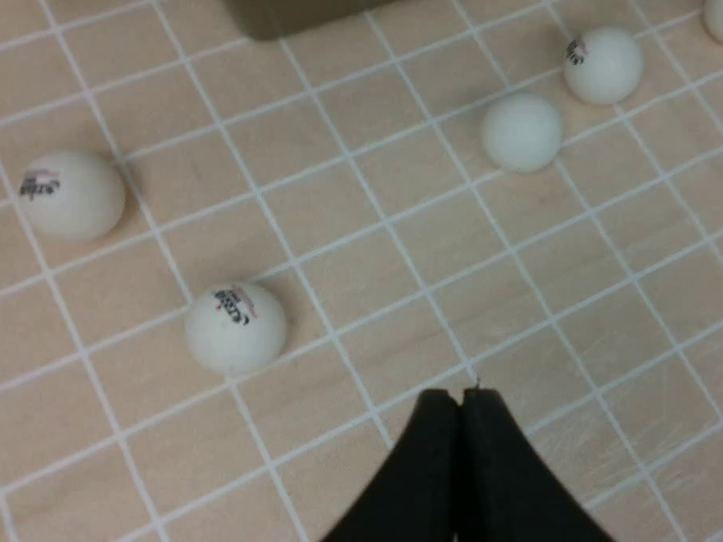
I'd like to know the width of the table tennis ball at (604, 66).
(A) 1.5 inches
(B) 2.9 inches

(A) 1.5 inches

Estimate how far from the lens the table tennis ball at (604, 66) is.
(A) 13.8 inches
(B) 6.8 inches

(A) 13.8 inches

